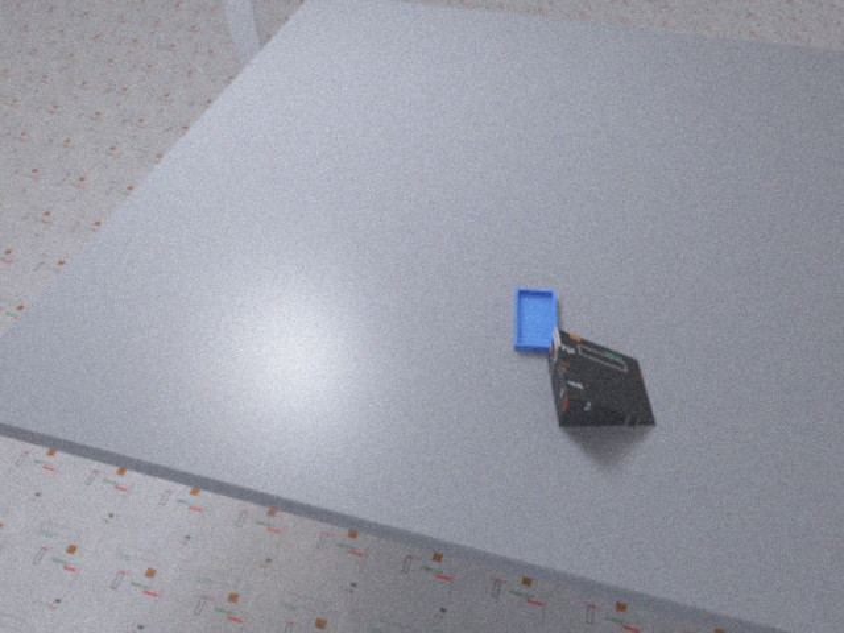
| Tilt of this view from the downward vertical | 41° |
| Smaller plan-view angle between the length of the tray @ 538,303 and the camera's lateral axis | 84° |
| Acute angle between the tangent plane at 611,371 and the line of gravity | 60° |
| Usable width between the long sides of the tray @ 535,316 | 39 millimeters |
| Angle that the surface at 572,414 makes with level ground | 90° |
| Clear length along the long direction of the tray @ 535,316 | 78 millimeters |
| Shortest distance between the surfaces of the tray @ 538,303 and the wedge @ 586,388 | 10 millimeters |
